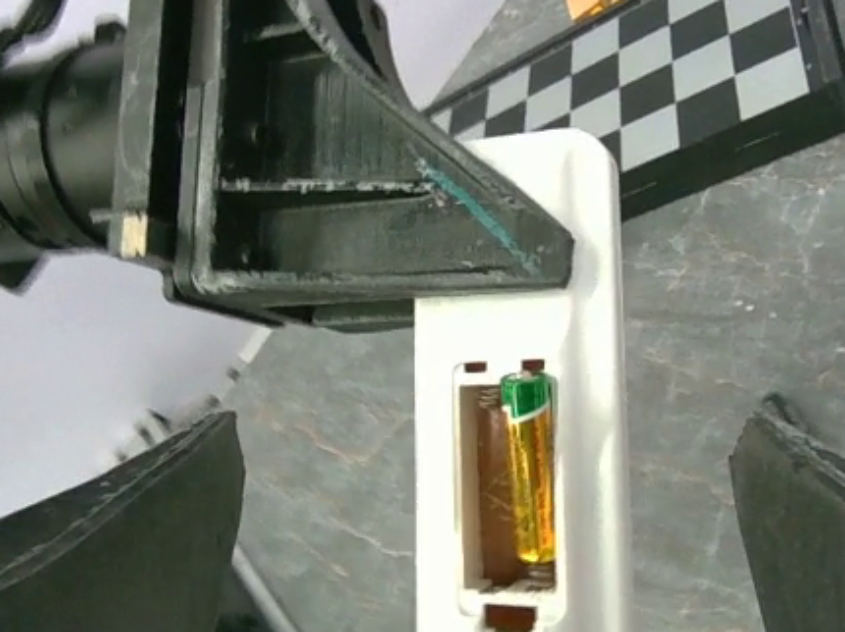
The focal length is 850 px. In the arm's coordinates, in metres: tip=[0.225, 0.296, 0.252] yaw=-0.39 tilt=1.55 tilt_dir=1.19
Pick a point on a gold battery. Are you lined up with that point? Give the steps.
Gold battery: pixel (527, 387)
Spot straight below the gripper: (624, 527)
Offset right in the image: about -0.007 m
Offset up in the image: about 0.025 m
Image right, in the arm's axes = (cos(yaw), sin(yaw)) = (cos(-0.39), sin(-0.39)) = (0.925, -0.380)
Image up, in the arm's axes = (-sin(yaw), cos(yaw)) = (0.380, 0.925)
Move = offset right * image right + offset up * image up = -0.007 * (0.925, -0.380) + 0.025 * (0.380, 0.925) = (0.003, 0.026) m
New position = tip + move = (0.225, 0.296) + (0.003, 0.026) = (0.228, 0.322) m
Distance to move = sqrt(0.003^2 + 0.026^2) = 0.026 m
Lined up (within 0.02 m)? 0.026 >= 0.02, so no
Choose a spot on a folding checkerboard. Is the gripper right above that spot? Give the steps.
Folding checkerboard: pixel (700, 75)
Spot straight below the gripper: (624, 527)
Offset right in the image: about 0.004 m
Offset up in the image: about 0.330 m
Image right, in the arm's axes = (cos(yaw), sin(yaw)) = (cos(-0.39), sin(-0.39)) = (0.925, -0.380)
Image up, in the arm's axes = (-sin(yaw), cos(yaw)) = (0.380, 0.925)
Move = offset right * image right + offset up * image up = 0.004 * (0.925, -0.380) + 0.330 * (0.380, 0.925) = (0.129, 0.304) m
New position = tip + move = (0.225, 0.296) + (0.129, 0.304) = (0.354, 0.600) m
Distance to move = sqrt(0.129^2 + 0.304^2) = 0.330 m
Lined up (within 0.02 m)? 0.330 >= 0.02, so no
